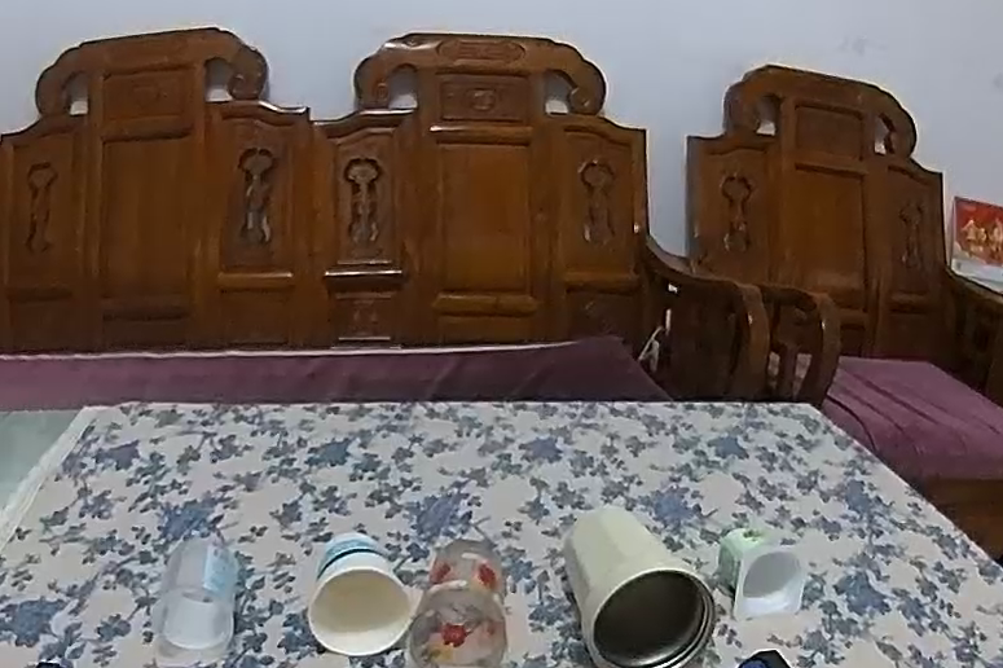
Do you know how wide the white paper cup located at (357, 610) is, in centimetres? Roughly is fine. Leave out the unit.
7
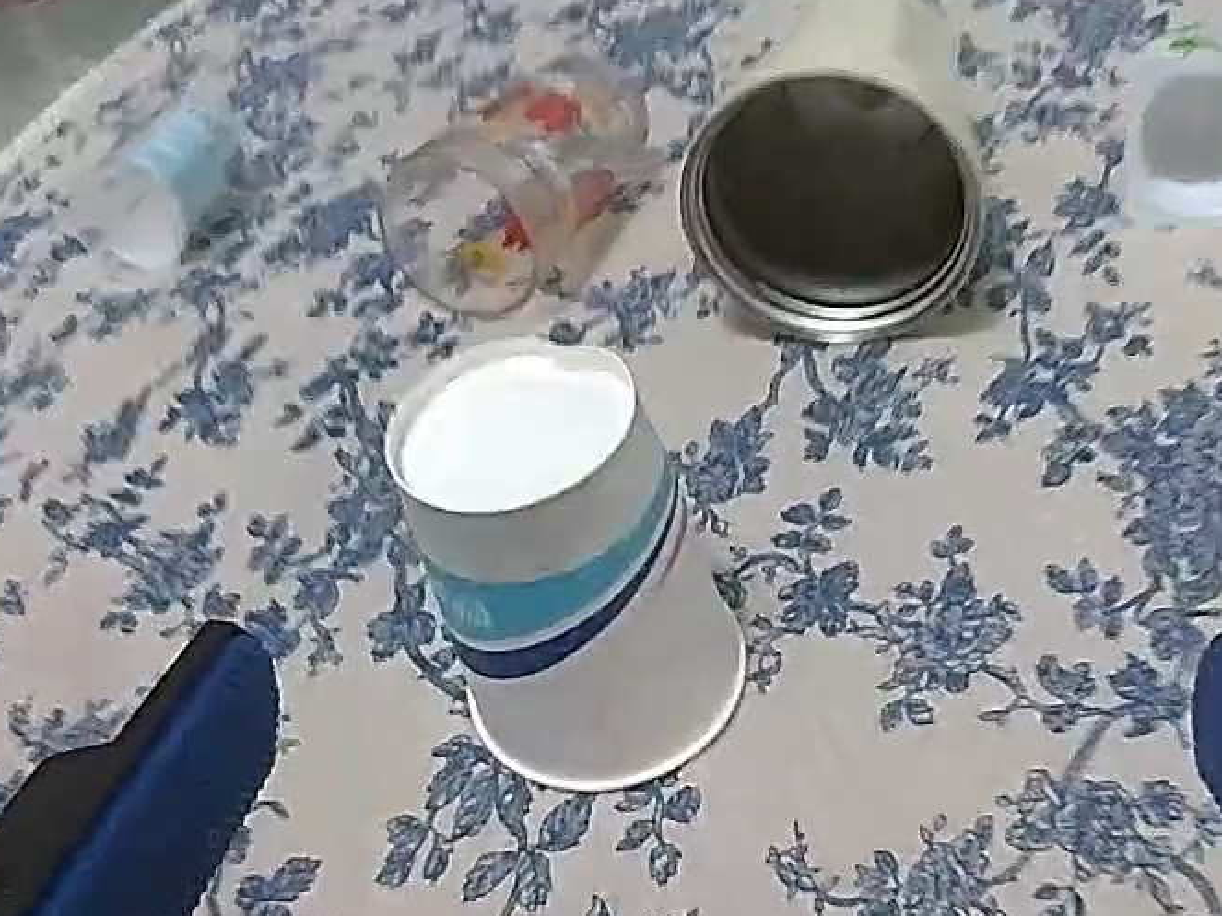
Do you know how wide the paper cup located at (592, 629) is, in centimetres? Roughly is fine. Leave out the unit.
6
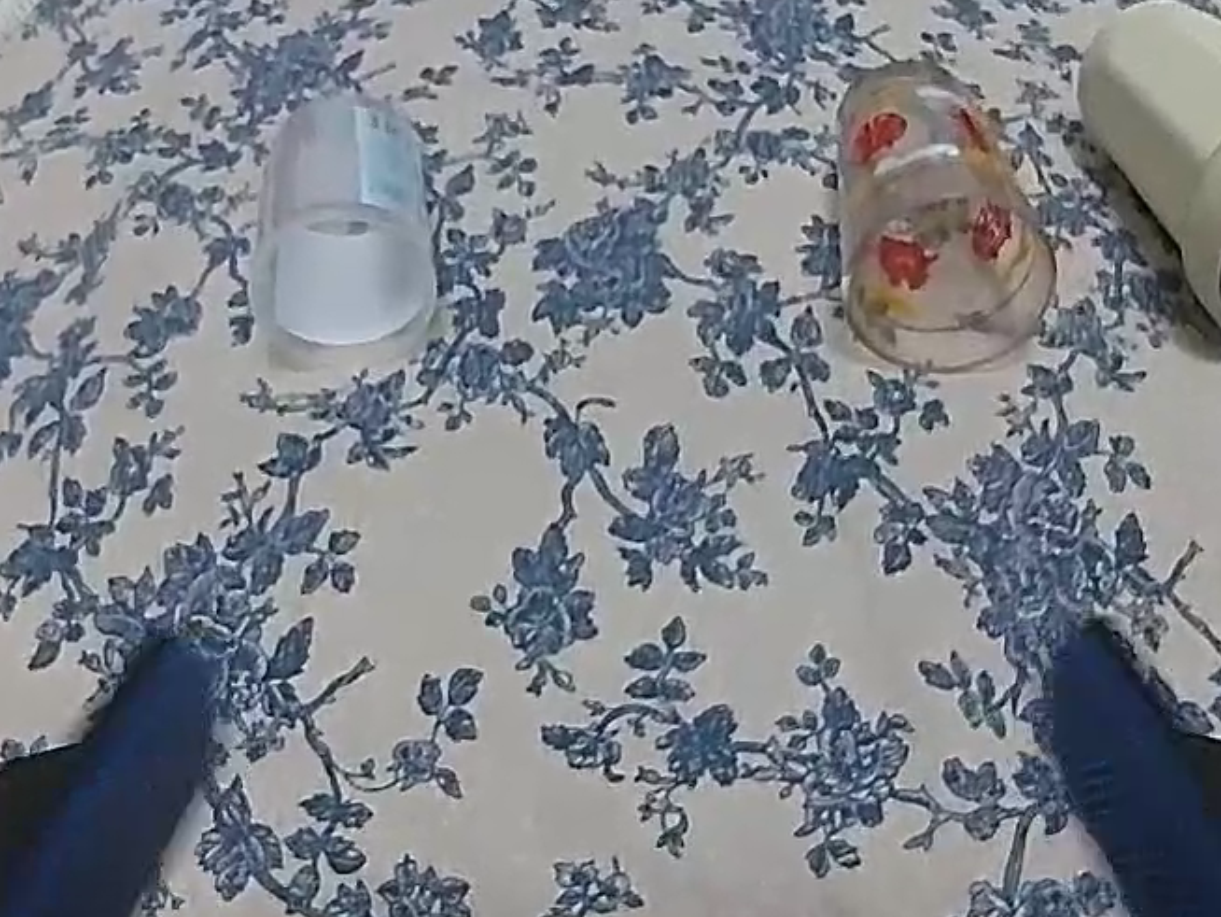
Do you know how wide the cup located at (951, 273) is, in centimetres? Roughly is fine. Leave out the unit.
6
